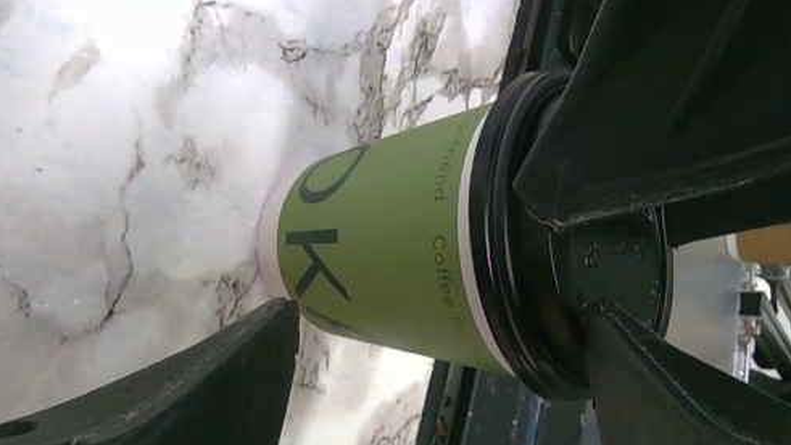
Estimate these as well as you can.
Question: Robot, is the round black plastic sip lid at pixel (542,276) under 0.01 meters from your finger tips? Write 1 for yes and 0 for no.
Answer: 0

